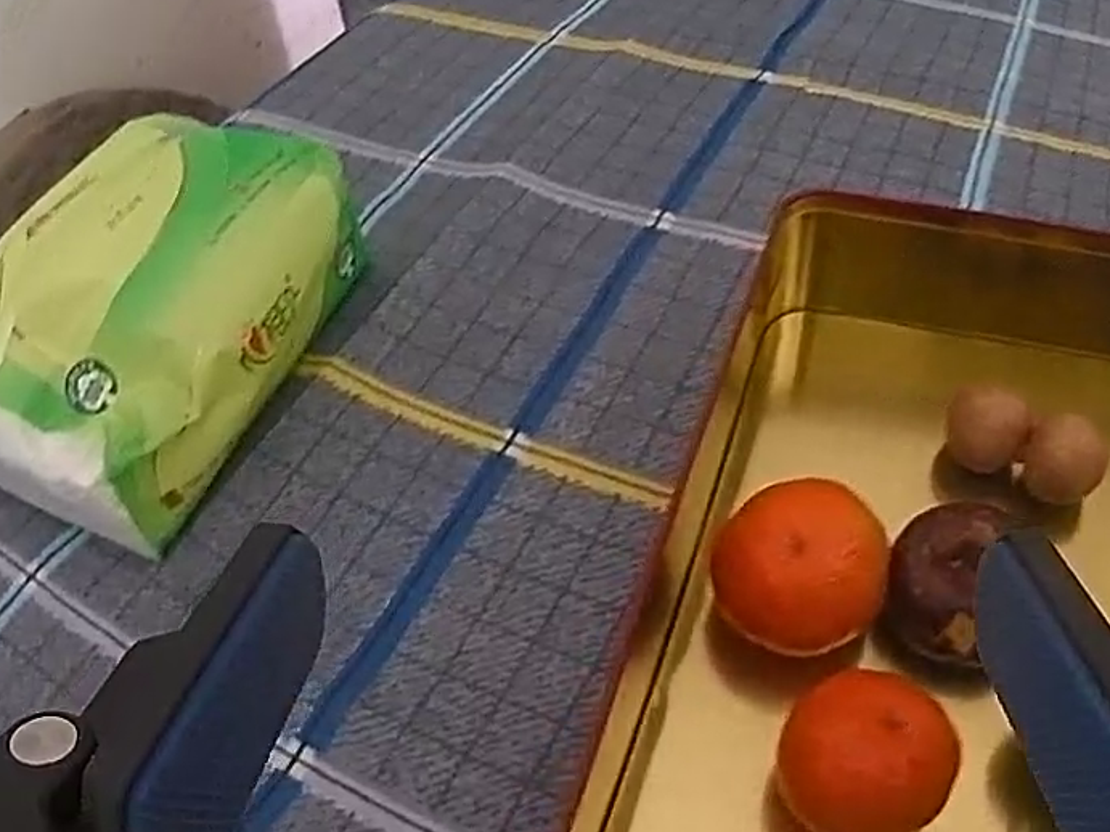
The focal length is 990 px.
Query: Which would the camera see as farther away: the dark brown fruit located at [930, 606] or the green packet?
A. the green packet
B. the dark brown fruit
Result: A. the green packet
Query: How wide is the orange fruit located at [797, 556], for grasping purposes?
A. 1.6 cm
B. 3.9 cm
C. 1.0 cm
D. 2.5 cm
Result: B. 3.9 cm
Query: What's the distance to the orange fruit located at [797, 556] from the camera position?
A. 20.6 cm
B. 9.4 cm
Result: A. 20.6 cm
